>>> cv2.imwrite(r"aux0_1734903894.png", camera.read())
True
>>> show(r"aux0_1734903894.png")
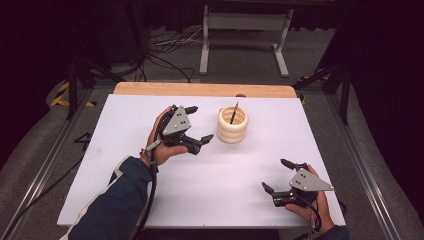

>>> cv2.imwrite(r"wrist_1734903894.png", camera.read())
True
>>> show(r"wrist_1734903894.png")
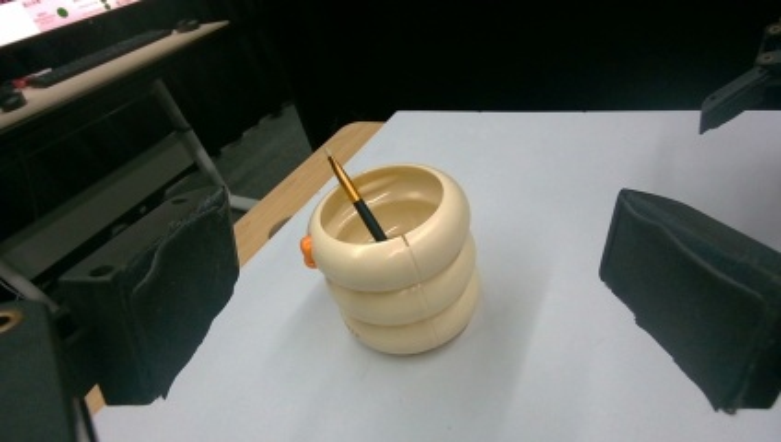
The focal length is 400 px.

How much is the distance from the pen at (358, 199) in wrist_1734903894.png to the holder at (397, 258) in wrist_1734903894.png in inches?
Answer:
2.7
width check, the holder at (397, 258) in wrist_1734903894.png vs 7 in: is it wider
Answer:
No
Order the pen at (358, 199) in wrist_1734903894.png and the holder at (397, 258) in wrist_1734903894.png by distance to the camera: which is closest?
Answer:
holder
